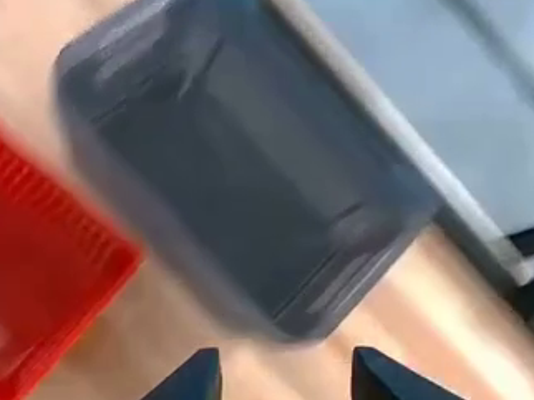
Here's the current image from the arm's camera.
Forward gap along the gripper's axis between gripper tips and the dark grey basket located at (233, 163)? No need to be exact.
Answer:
Approx. 31 cm.
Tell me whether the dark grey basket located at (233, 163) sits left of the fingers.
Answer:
Yes.
